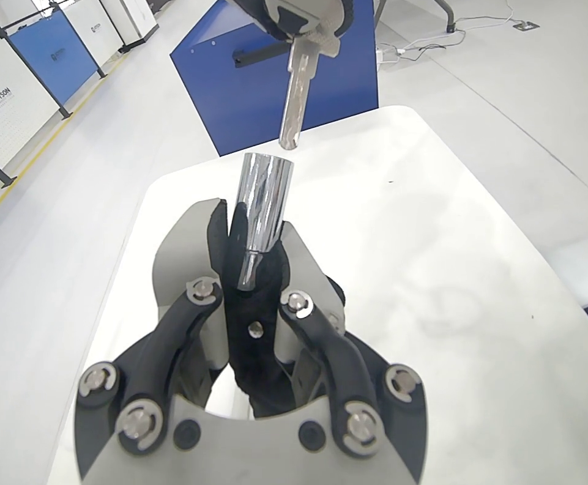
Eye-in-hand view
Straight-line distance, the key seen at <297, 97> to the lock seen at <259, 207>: forty-four millimetres.
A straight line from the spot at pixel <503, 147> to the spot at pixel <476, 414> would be one thousand four hundred seven millimetres long.
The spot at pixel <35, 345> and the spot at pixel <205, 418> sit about one thousand six hundred eighty-three millimetres from each other.
